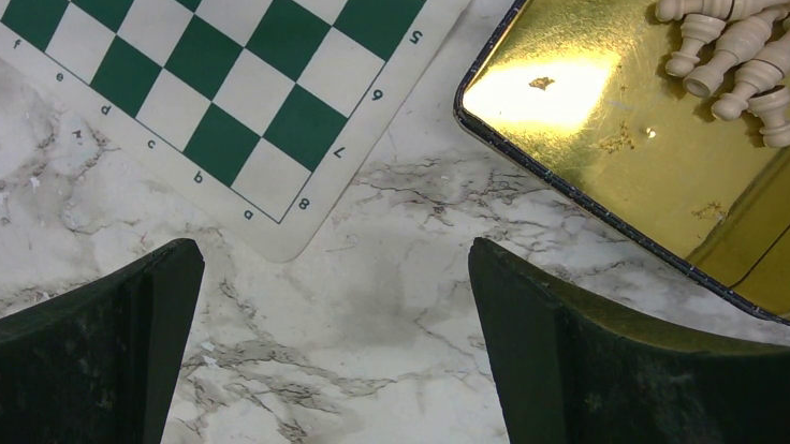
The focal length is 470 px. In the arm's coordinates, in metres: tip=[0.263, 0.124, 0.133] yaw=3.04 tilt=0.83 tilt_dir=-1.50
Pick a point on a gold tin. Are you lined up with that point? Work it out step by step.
Gold tin: at (572, 101)
Going straight down, the gripper lands at: (378, 210)
Offset right in the image ≈ 0.102 m
Offset up in the image ≈ 0.059 m
Image right, in the arm's axes = (cos(yaw), sin(yaw)) = (cos(3.04), sin(3.04)) = (-0.995, 0.101)
Image up, in the arm's axes = (-sin(yaw), cos(yaw)) = (-0.101, -0.995)
Move = offset right * image right + offset up * image up = 0.102 * (-0.995, 0.101) + 0.059 * (-0.101, -0.995) = (-0.107, -0.048) m
Target = tip + move = (0.263, 0.124) + (-0.107, -0.048) = (0.156, 0.076) m
Distance to move = sqrt((-0.107)^2 + (-0.048)^2) = 0.117 m
Lined up (within 0.02 m)? 0.117 >= 0.02, so no
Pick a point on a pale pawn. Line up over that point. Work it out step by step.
Pale pawn: at (702, 28)
Going straight down, the gripper lands at: (378, 210)
Offset right in the image ≈ 0.153 m
Offset up in the image ≈ 0.088 m
Image right, in the arm's axes = (cos(yaw), sin(yaw)) = (cos(3.04), sin(3.04)) = (-0.995, 0.101)
Image up, in the arm's axes = (-sin(yaw), cos(yaw)) = (-0.101, -0.995)
Move = offset right * image right + offset up * image up = 0.153 * (-0.995, 0.101) + 0.088 * (-0.101, -0.995) = (-0.161, -0.072) m
Target = tip + move = (0.263, 0.124) + (-0.161, -0.072) = (0.102, 0.052) m
Distance to move = sqrt((-0.161)^2 + (-0.072)^2) = 0.176 m
Lined up to begin with (within 0.02 m)? 0.176 >= 0.02, so no
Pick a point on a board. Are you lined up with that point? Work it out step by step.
Board: at (234, 46)
Going straight down, the gripper lands at: (378, 210)
Offset right in the image ≈ -0.082 m
Offset up in the image ≈ 0.095 m
Image right, in the arm's axes = (cos(yaw), sin(yaw)) = (cos(3.04), sin(3.04)) = (-0.995, 0.101)
Image up, in the arm's axes = (-sin(yaw), cos(yaw)) = (-0.101, -0.995)
Move = offset right * image right + offset up * image up = -0.082 * (-0.995, 0.101) + 0.095 * (-0.101, -0.995) = (0.072, -0.103) m
Target = tip + move = (0.263, 0.124) + (0.072, -0.103) = (0.335, 0.021) m
Distance to move = sqrt(0.072^2 + (-0.103)^2) = 0.126 m
Lined up (within 0.02 m)? 0.126 >= 0.02, so no
